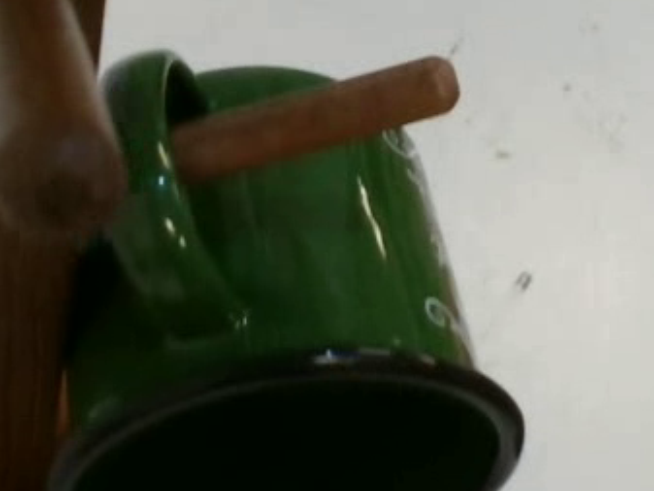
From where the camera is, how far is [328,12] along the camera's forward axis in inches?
16.81

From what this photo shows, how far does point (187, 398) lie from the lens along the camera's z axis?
0.643 ft

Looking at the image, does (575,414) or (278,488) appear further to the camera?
(575,414)

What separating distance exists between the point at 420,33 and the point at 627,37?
0.09m

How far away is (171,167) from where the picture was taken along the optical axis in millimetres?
190

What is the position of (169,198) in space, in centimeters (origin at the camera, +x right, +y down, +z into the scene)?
(-2.5, -0.7, 19.0)

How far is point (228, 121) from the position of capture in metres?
0.19

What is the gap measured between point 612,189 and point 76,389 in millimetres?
250

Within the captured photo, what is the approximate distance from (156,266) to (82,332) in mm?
34

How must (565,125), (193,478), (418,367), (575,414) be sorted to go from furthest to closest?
1. (565,125)
2. (575,414)
3. (193,478)
4. (418,367)

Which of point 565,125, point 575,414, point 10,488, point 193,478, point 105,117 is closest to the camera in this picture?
point 105,117

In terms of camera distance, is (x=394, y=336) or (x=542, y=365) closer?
(x=394, y=336)

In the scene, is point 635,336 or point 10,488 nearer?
point 10,488

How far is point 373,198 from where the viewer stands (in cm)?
22.5

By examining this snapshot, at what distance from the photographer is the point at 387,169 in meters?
0.23

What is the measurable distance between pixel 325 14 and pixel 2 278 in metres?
0.25

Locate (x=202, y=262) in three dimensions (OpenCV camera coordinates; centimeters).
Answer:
(-2.0, 0.3, 19.5)

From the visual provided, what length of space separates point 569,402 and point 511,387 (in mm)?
20

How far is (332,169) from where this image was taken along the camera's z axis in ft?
0.73

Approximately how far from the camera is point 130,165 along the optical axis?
190mm

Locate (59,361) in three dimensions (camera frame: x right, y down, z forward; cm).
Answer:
(-5.2, 2.3, 23.1)

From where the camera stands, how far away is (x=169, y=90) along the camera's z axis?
20.3cm

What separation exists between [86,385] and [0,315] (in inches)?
0.76
